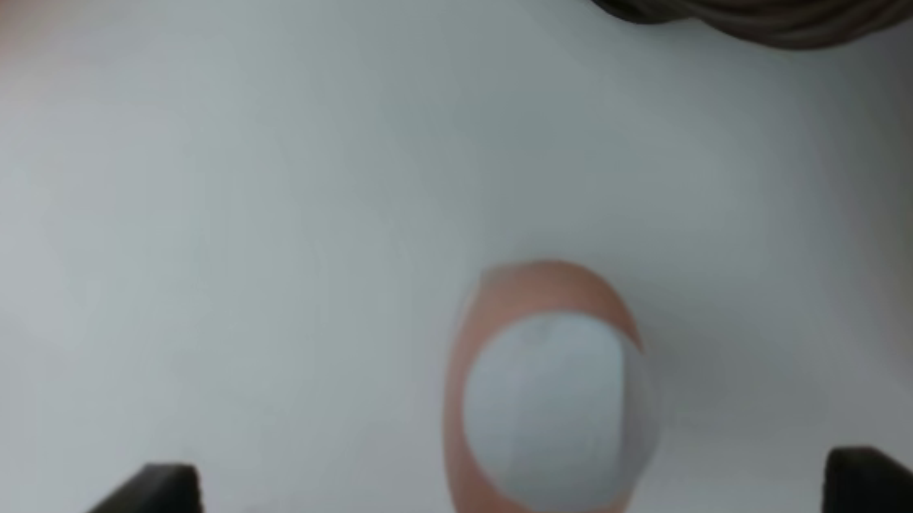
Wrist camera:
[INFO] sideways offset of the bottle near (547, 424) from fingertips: 0.8 cm to the right
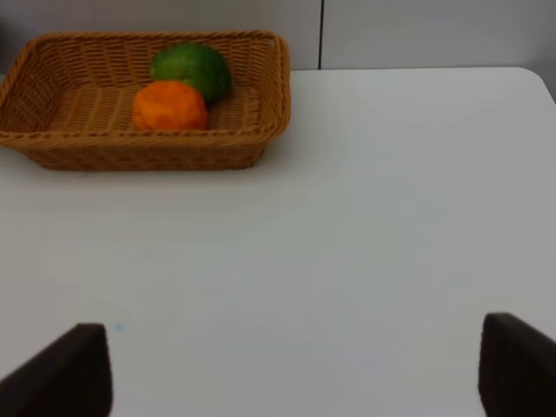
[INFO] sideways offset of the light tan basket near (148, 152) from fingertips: 12.0 cm to the left
